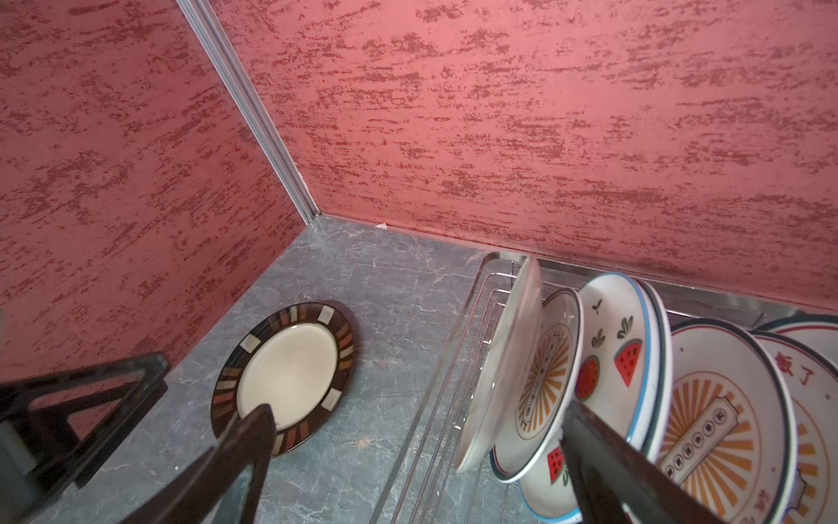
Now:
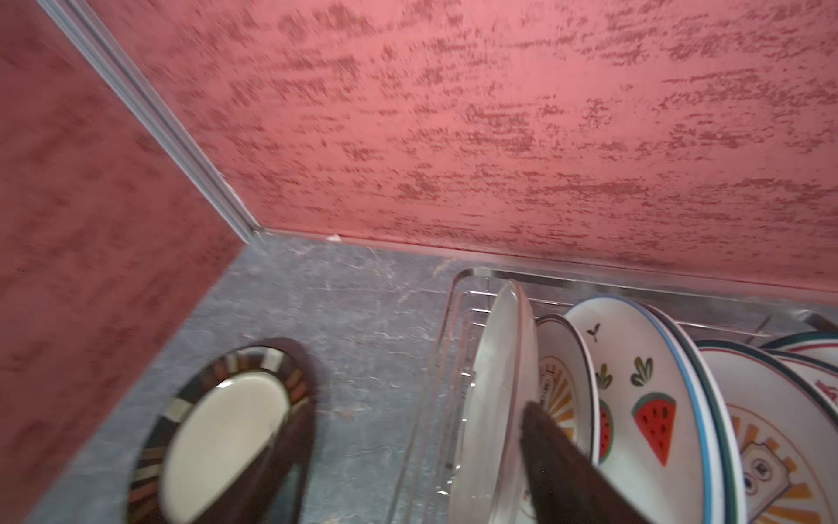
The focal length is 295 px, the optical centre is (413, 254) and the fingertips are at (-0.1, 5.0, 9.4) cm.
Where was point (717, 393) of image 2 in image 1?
[667, 334]
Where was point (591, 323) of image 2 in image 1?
[595, 300]
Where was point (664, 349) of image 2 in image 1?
[639, 307]
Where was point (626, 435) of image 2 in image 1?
[607, 376]
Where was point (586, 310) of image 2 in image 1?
[593, 289]
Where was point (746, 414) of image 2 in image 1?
[716, 376]
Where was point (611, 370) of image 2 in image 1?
[604, 332]
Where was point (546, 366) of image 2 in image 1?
[554, 331]
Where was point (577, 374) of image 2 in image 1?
[574, 328]
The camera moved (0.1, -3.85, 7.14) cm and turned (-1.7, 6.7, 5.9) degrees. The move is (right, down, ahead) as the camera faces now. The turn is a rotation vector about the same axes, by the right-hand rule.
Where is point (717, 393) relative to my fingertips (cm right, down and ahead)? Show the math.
In image 1: (667, 334)
Lens distortion: small
Without the rotation = (667, 334) rotated by (1.7, -6.7, -5.9) degrees = (617, 296)
Disparity in x = 617 - 717 = -100 px
Pixels from centre = 617 - 413 = 204 px
Depth = (focal length · move right - pixels from centre · move ahead) / disparity = (295 · 0.1 - 204 · 7.14) / (-100) = (29.5 - 1456.56) / (-100) = -1427.06 / (-100) = 14.3 cm
Right of the camera ≈ 14.8 cm
Down from the camera ≈ 6.3 cm
Offset = (right, down, depth) - fingertips = (14.8, 6.3, 14.3) - (-0.1, 5.0, 9.4) = (14.9, 1.3, 4.9) cm
Between the fingers? no
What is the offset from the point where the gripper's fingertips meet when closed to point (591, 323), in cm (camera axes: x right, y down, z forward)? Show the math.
In image 1: (595, 300)
Lens distortion: small
Without the rotation = (595, 300) rotated by (1.7, -6.7, -5.9) degrees = (553, 273)
Disparity in y = 273 - 323 = -50 px
Pixels from centre = 273 - 254 = 19 px
Depth = (focal length · move down - pixels from centre · move ahead) / disparity = (295 · (-3.85) - 19 · 7.14) / (-50) = (-1135.75 - 135.66) / (-50) = -1271.41 / (-50) = 25.4 cm
Right of the camera ≈ 15.3 cm
Down from the camera ≈ 5.6 cm
Offset = (right, down, depth) - fingertips = (15.3, 5.6, 25.4) - (-0.1, 5.0, 9.4) = (15.4, 0.6, 16.0) cm
Between the fingers? no
